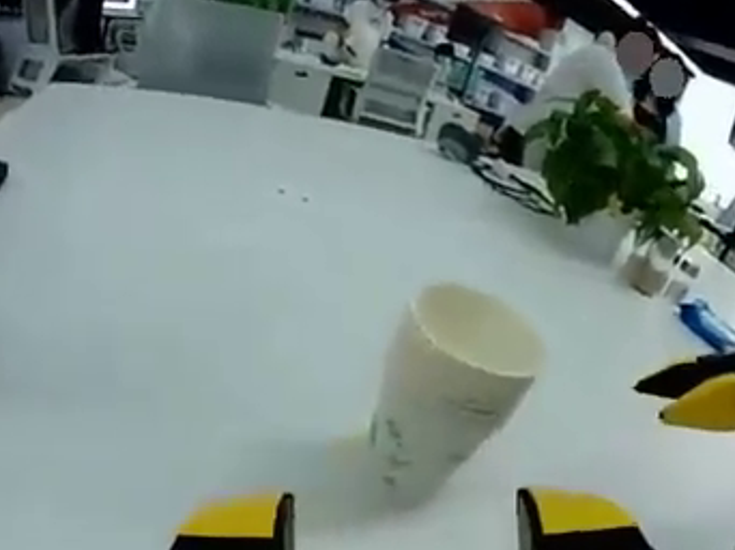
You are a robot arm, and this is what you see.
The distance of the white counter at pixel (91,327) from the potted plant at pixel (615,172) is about 79.8 cm.
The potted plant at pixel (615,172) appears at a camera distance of 70.5 cm.
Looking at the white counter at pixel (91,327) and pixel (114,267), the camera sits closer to the white counter at pixel (91,327).
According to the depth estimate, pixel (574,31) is 520.5 cm from the camera.
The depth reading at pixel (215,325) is 34.1 cm.
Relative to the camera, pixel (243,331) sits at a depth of 34.6 cm.
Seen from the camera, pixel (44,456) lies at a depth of 19.3 cm.
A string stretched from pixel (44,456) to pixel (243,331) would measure 18.5 cm.
